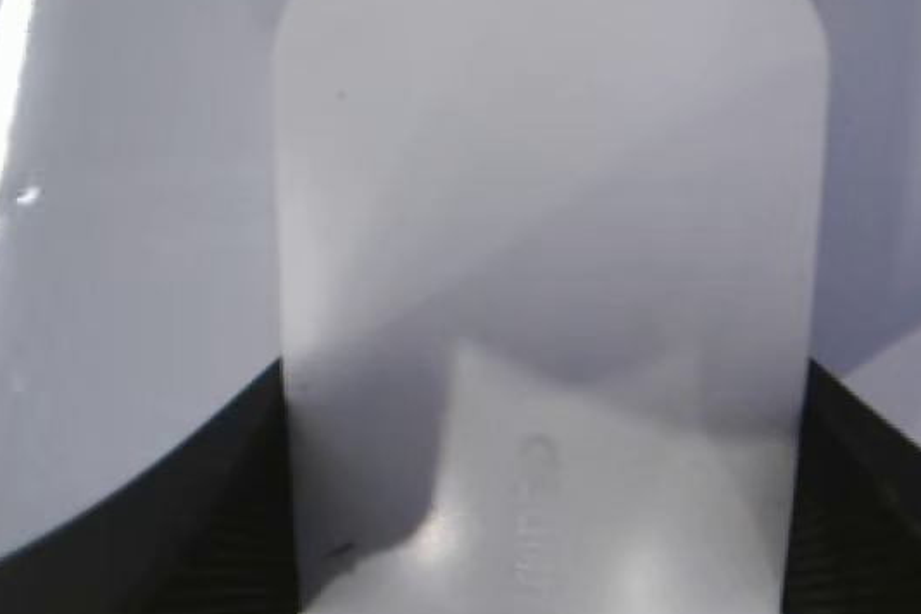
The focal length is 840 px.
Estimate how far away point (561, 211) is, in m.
0.094
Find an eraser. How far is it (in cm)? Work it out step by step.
Position in the image: (542, 150)
Edges: (280, 298), (811, 298)
Span in the image = 811 − 280 = 531 px
Actual span ≈ 6.1 cm
Depth = focal length × actual span / span in the image = 840 × 6.1 / 531 = 9.6 cm
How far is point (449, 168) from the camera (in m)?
0.094
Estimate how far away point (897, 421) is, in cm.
13.9
